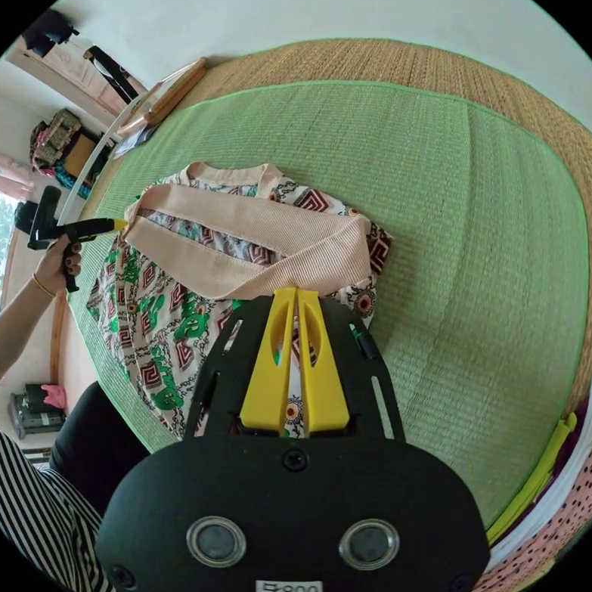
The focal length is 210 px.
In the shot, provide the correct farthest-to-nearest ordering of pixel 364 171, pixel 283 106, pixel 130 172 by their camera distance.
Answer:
pixel 130 172, pixel 283 106, pixel 364 171

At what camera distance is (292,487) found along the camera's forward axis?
38 millimetres

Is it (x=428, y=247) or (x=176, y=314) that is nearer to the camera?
(x=428, y=247)

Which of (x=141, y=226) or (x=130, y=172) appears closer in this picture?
(x=141, y=226)

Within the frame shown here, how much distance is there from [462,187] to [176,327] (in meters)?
0.390

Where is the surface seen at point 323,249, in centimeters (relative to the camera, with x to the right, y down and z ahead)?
(2.6, -4.3, 19.2)

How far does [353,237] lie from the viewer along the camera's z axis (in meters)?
0.184

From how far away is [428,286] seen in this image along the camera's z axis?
17.6 centimetres

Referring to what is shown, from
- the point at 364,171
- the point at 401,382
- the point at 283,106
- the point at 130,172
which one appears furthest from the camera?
the point at 130,172

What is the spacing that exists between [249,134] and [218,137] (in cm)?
8.1

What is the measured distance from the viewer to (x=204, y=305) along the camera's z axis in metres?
0.250

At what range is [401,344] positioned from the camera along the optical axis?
176 mm

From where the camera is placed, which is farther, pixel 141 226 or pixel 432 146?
pixel 141 226

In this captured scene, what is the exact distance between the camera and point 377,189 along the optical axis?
0.212 m

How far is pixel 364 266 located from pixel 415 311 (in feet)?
0.208

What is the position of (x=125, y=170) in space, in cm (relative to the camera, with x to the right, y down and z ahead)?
(-56.3, -41.4, 48.9)

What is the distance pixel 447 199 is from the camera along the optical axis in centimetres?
18.0

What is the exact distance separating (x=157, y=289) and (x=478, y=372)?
41.7 cm

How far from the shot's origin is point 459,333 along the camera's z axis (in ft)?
0.519

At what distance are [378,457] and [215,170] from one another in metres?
0.392

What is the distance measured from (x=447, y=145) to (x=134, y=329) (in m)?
0.529

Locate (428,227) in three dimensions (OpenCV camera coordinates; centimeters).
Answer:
(13.4, -7.0, 18.4)

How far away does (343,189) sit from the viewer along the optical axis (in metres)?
0.225
